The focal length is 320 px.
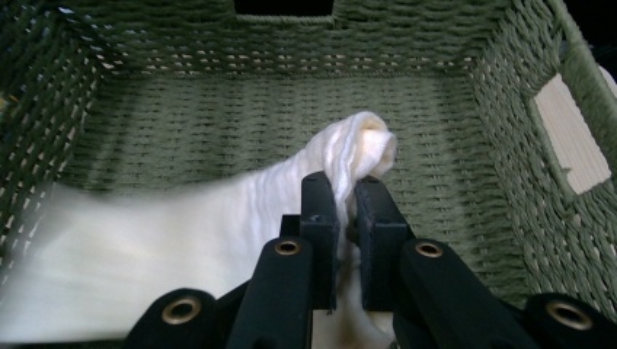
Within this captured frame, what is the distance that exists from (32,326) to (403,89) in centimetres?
35.6

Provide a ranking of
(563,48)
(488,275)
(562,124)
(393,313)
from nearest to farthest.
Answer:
(393,313)
(563,48)
(488,275)
(562,124)

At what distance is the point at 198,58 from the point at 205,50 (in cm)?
1.5

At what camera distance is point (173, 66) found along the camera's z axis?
31.1cm

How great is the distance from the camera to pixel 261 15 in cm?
26.3

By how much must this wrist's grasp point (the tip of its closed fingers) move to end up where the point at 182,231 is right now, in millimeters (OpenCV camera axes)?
(-105, 38, 130)

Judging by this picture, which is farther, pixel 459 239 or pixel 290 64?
pixel 290 64

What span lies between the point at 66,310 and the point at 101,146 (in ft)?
0.454

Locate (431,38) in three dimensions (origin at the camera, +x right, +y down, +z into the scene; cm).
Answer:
(11.1, -12.2, 28.4)

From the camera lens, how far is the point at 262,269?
6.2cm

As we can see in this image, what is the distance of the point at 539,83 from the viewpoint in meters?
0.228

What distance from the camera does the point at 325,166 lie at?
108mm

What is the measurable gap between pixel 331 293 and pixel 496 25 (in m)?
0.296

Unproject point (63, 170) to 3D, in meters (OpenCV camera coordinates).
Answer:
(-0.212, -0.003, 0.272)

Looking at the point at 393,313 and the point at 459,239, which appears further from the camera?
the point at 459,239

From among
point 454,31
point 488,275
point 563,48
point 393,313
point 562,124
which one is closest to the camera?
point 393,313

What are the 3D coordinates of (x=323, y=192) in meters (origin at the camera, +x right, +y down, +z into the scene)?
(0.004, 0.005, 0.090)

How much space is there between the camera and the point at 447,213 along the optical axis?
261mm

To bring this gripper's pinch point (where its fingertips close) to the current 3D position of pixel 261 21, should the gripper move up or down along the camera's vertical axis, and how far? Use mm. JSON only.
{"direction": "up", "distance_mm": 136}

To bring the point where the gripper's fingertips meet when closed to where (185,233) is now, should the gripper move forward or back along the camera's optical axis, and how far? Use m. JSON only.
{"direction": "forward", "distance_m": 0.129}

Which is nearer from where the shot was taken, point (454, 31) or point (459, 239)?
point (459, 239)

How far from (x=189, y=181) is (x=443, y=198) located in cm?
21.6

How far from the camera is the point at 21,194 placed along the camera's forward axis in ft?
0.777

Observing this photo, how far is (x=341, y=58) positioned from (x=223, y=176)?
158 millimetres

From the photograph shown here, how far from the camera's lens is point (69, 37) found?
27.4 cm

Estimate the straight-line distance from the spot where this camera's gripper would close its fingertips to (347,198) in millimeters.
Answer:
18

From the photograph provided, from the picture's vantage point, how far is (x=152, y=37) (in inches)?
11.03
